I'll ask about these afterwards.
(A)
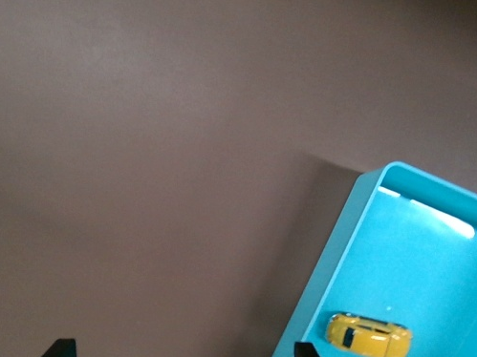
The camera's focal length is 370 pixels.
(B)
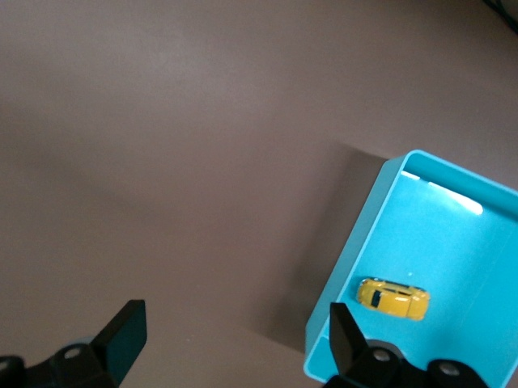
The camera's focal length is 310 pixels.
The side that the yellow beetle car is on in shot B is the right.
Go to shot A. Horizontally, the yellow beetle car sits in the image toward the right.
